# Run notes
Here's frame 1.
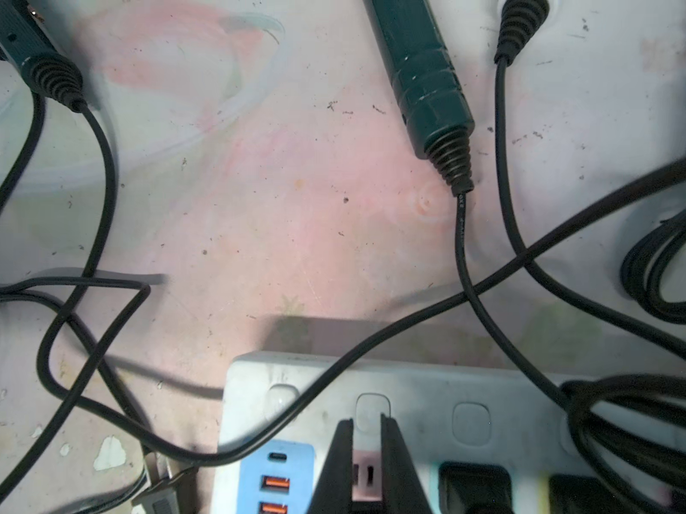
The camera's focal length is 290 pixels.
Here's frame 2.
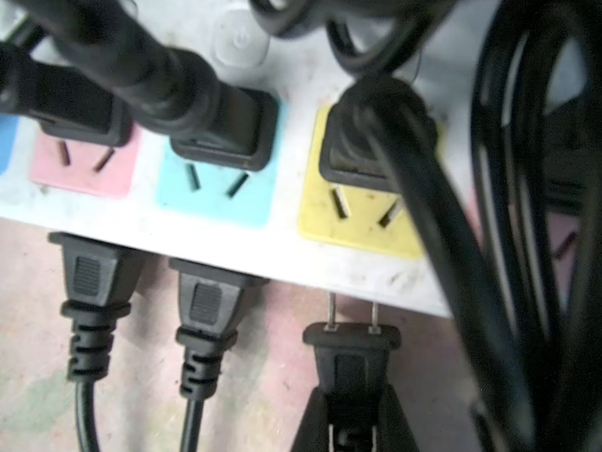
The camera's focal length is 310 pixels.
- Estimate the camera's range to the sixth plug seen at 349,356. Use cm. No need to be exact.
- around 8 centimetres
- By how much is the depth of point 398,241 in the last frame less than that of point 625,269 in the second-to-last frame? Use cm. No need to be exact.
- 6 centimetres
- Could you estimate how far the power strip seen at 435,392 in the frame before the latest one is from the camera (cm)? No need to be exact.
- around 12 centimetres
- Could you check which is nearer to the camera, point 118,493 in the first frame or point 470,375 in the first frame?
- point 470,375 in the first frame
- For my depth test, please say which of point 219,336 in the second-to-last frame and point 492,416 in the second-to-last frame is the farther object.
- point 219,336 in the second-to-last frame
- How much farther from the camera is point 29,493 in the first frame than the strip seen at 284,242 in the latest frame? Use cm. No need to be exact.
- 10 centimetres
